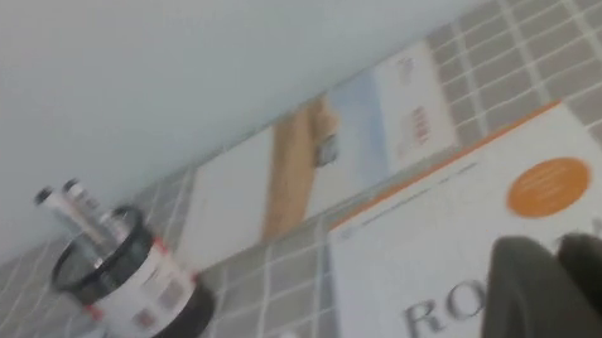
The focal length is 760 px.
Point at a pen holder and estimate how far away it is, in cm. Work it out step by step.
Position in the image: (133, 288)
Edge pixels: (99, 320), (172, 256)
Span in pixels = sqrt((172 - 99)^2 + (320 - 256)^2) = 97 px
Actual span ≈ 7.1 cm
Distance from the camera = focal length * actual span / span in pixels = 760 * 7.1 / 97 = 55.6 cm
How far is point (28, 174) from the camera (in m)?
0.94
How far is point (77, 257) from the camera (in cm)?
58.0
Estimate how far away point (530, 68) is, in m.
0.60
